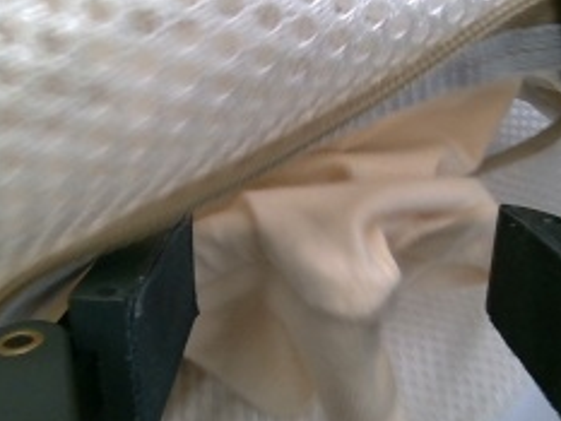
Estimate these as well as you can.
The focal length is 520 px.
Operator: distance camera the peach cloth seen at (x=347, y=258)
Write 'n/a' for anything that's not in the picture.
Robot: 11 cm
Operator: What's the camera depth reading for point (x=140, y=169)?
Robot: 9 cm
